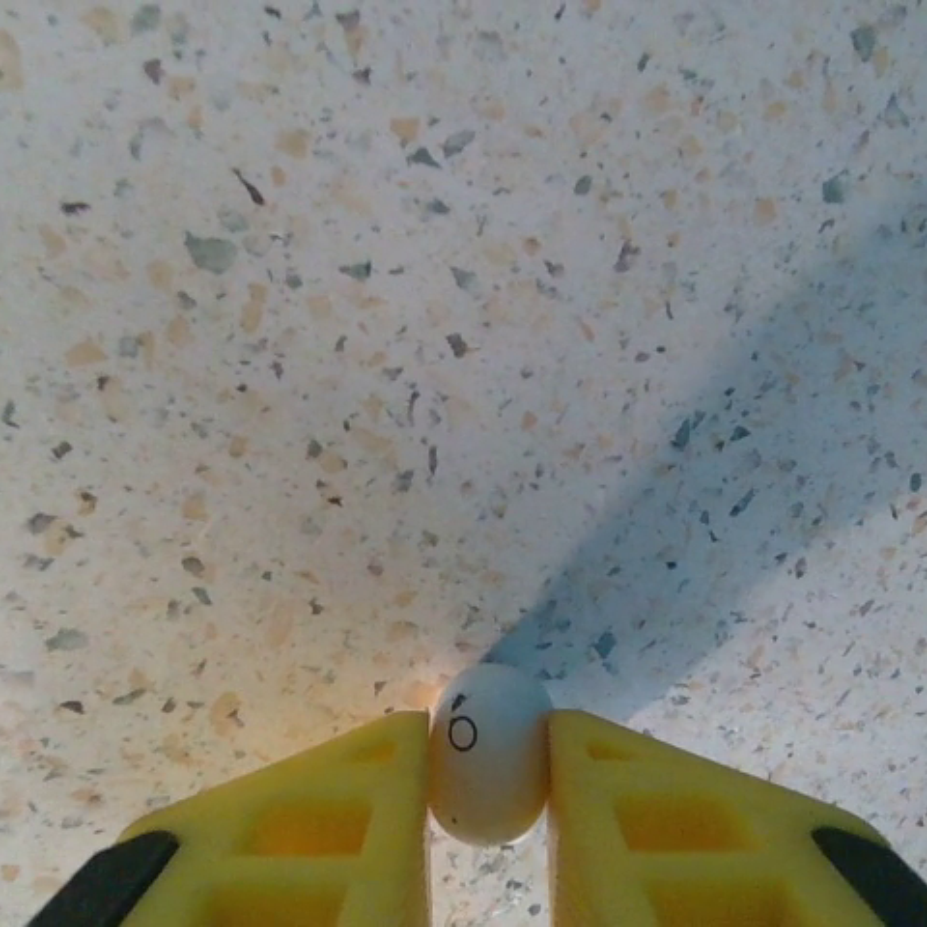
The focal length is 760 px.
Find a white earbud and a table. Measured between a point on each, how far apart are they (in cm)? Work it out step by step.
White earbud: at (489, 754), depth ≈ 8.6 cm
Table: at (439, 290), depth ≈ 8.2 cm
Offset in the image plane ≈ 5.2 cm
Depth offset = 8.6 - 8.2 = 0.4 cm
Total distance = sqrt(offset in the image plane^2 + depth offset^2) = sqrt(5.2^2 + 0.4^2) = 5.2 cm
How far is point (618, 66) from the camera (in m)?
0.082
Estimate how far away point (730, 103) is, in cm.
8.8
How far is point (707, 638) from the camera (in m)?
0.114
